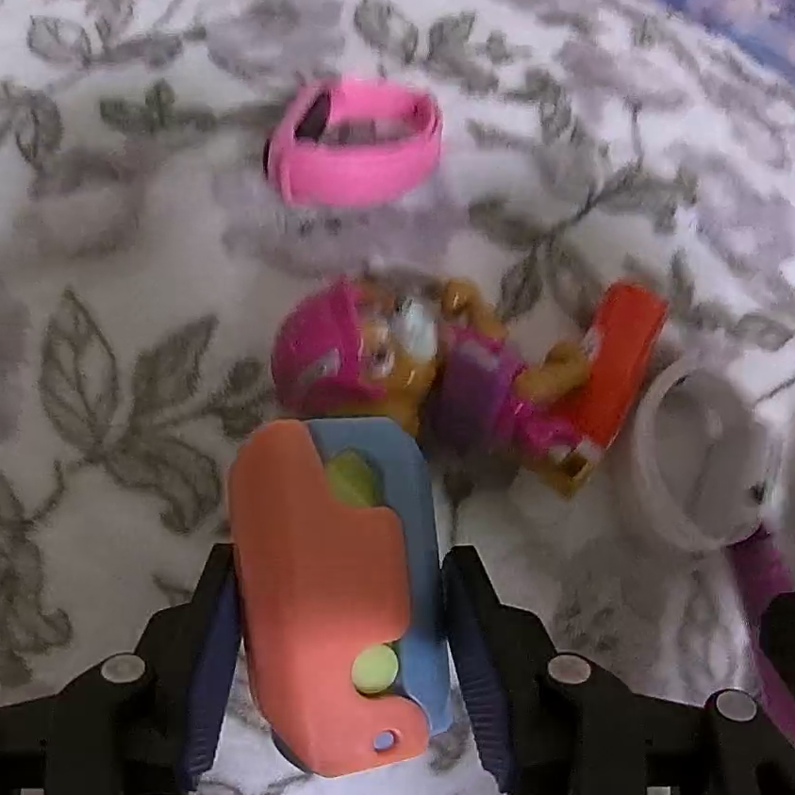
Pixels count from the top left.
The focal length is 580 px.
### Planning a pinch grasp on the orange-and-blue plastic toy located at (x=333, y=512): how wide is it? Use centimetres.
3.9 cm

